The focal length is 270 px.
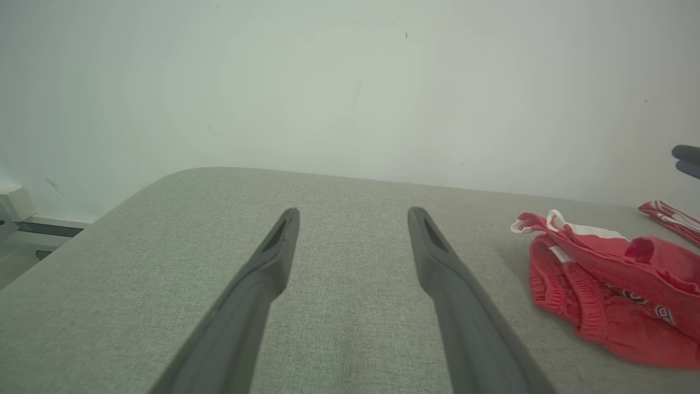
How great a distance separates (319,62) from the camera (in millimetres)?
538

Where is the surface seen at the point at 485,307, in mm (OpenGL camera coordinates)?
(34, -25, -66)

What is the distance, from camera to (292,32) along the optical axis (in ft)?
1.68

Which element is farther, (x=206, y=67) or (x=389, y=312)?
(x=206, y=67)

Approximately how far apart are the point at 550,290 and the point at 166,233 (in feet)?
1.31

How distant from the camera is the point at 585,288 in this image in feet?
0.70

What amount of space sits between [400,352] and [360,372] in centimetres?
3.4

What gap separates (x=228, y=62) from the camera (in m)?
0.54

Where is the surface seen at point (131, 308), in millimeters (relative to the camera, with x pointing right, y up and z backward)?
(-183, -84, -212)

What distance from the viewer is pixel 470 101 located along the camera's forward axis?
572 mm

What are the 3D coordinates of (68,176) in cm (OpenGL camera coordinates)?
(-73.8, 8.2, -65.4)

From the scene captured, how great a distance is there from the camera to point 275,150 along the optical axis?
0.62m

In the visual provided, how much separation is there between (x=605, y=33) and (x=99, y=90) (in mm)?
1088

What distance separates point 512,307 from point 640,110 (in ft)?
2.28

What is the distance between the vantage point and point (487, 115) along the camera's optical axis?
58.5 centimetres

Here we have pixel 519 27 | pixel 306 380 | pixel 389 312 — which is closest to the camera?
pixel 306 380

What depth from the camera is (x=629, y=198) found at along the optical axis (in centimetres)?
67.8

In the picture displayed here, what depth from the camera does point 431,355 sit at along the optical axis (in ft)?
0.66

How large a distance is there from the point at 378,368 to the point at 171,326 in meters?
0.16

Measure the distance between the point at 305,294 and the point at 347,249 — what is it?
0.07 m

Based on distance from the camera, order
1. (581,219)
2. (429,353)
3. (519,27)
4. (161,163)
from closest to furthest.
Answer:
(429,353) < (581,219) < (519,27) < (161,163)

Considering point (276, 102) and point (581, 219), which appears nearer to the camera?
point (581, 219)

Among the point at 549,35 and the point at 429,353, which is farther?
the point at 549,35
